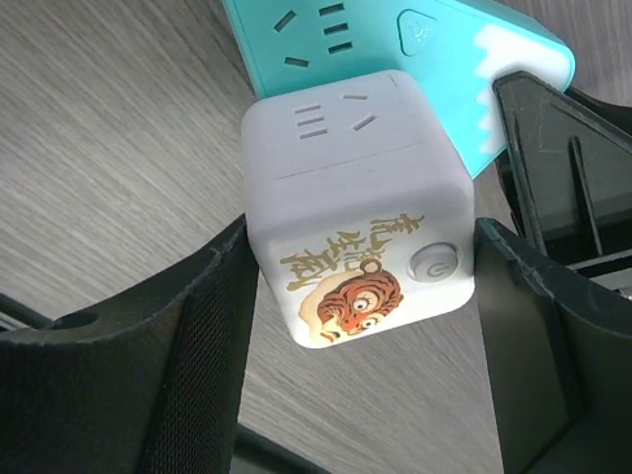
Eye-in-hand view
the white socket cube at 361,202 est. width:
0.056 meters
